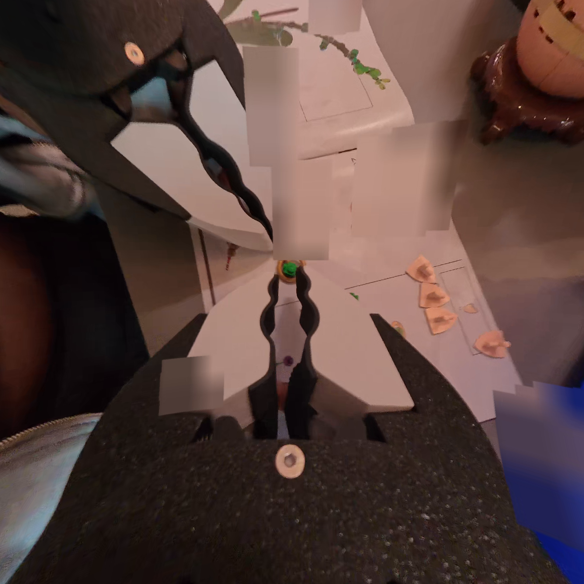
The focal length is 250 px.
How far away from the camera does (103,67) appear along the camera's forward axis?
92 millimetres

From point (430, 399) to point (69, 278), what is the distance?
28.2cm

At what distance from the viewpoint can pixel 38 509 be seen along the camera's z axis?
150mm

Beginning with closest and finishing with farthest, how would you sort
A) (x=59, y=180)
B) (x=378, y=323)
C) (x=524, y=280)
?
(x=378, y=323) → (x=524, y=280) → (x=59, y=180)

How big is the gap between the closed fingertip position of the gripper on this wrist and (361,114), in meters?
0.145

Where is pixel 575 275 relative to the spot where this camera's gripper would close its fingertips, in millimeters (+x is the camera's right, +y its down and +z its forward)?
(190, -1, 19)

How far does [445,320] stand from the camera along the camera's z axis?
6.15 inches

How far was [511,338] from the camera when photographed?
154 millimetres

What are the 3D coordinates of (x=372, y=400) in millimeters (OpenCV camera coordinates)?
(21, 29, 65)

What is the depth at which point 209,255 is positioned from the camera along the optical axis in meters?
0.165

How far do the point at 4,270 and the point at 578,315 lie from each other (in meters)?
0.394

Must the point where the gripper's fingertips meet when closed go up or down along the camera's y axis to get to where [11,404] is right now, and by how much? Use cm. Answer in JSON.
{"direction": "down", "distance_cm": 8.7}

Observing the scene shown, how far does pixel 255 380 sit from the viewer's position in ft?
0.227

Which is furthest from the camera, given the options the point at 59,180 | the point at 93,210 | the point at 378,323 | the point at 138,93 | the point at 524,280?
the point at 93,210

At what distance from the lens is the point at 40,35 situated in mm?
82

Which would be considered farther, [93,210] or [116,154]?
[93,210]

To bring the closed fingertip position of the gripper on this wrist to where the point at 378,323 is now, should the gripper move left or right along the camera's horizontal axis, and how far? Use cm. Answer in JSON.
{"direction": "right", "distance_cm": 3.3}

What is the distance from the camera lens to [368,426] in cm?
6.2

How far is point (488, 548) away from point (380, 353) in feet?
0.146

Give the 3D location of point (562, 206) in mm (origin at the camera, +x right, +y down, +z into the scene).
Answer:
(191, -60, 173)

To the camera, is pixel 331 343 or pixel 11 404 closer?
pixel 331 343

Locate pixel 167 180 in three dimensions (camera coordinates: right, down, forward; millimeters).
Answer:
(-58, -52, 113)

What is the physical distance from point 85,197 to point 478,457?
31.7cm

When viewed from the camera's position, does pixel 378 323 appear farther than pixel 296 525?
Yes

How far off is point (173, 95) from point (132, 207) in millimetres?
82

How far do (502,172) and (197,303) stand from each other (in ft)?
0.773

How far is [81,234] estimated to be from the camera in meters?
0.243
